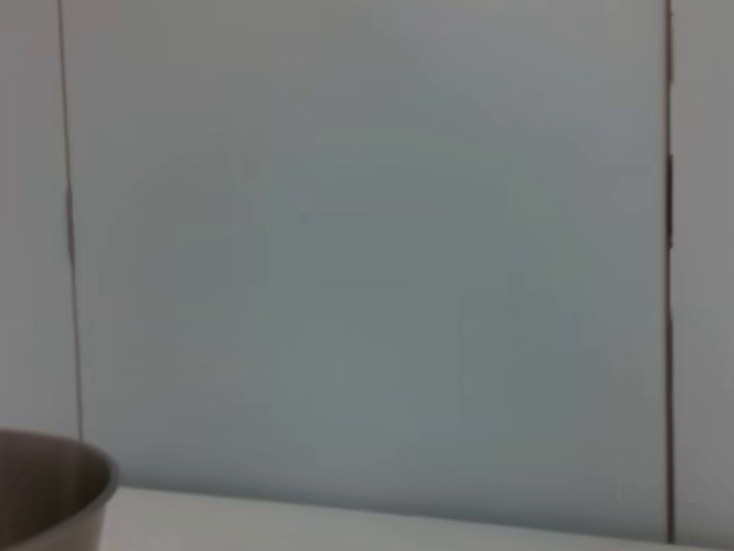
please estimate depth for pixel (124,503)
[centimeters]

58.5 cm

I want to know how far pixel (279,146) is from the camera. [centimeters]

57.2 cm

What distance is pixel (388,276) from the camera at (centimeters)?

54.9 cm

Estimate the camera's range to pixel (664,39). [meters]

0.472 m

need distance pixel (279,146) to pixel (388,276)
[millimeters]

107 mm

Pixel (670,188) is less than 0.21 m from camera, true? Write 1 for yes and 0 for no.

0

